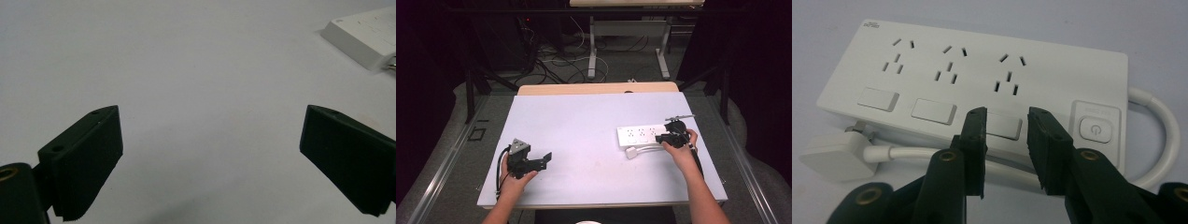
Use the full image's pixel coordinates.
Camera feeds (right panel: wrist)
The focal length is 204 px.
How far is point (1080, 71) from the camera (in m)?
0.135
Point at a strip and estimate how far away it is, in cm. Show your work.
Location: (979, 78)
Edges: (831, 75), (1125, 117)
Size in the image = sqrt((1125 - 831)^2 + (117 - 75)^2) = 297 px
Real size: about 21.1 cm
Depth = focal length * real size / size in the image = 204 * 21.1 / 297 = 14.5 cm
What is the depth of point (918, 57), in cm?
15.4
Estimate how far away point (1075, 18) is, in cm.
18.1
